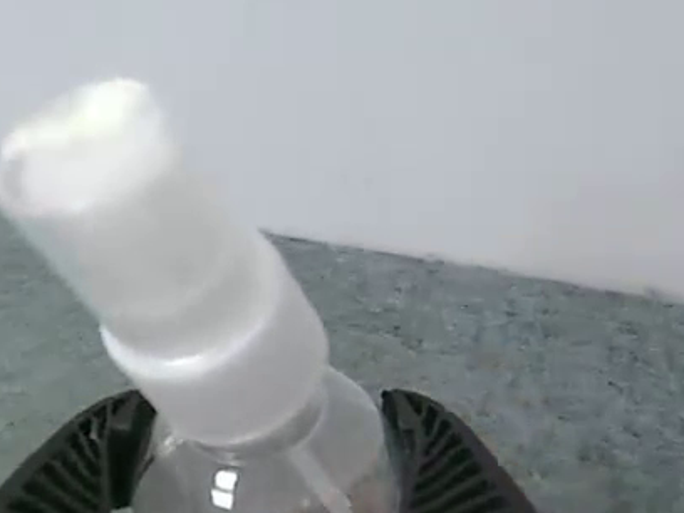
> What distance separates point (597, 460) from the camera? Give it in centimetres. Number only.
28
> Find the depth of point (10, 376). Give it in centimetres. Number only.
31
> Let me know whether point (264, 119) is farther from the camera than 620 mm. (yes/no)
no
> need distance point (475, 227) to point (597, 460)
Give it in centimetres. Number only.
11
